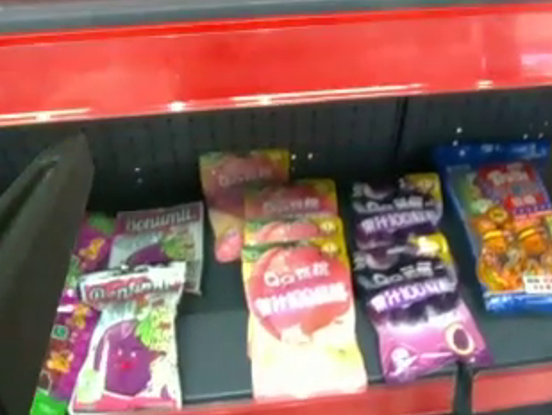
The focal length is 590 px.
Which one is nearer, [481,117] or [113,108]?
[113,108]

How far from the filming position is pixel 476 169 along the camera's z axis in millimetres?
716

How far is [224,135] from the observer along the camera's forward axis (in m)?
0.698

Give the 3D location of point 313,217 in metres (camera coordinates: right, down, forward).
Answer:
(0.044, 0.012, 0.683)

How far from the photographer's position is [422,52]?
275 millimetres

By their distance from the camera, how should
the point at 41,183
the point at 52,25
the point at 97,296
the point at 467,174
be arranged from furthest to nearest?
the point at 467,174
the point at 97,296
the point at 52,25
the point at 41,183

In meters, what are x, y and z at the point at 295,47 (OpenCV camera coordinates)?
(0.009, -0.073, 0.267)

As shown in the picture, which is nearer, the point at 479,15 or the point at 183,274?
the point at 479,15

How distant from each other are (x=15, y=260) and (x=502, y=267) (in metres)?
0.612

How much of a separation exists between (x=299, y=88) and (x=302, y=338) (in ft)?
1.212

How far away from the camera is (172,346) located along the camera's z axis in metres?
0.578

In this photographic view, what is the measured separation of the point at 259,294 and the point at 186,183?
0.658 feet

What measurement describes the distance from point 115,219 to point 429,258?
369 mm

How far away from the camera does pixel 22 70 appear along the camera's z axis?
0.261 meters

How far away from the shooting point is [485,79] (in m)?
0.284

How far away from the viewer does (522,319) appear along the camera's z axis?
0.623 metres

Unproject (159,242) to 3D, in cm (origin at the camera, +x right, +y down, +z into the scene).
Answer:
(-13.2, 4.0, 67.9)

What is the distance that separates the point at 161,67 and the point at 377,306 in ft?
1.391

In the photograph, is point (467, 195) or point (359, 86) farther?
point (467, 195)

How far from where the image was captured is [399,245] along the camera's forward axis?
26.33 inches

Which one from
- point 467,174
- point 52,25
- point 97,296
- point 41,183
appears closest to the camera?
point 41,183

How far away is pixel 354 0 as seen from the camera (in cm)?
26.8

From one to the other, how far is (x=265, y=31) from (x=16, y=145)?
19.62 inches
